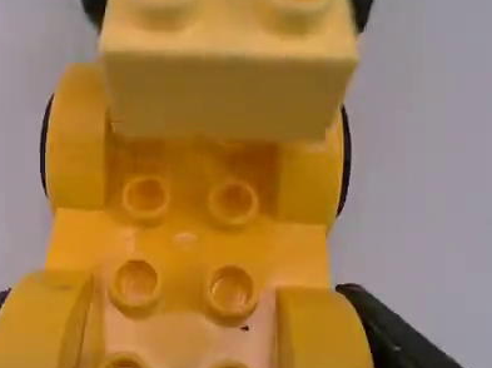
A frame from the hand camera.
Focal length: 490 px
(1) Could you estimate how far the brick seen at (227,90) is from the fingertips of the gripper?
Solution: 50 mm
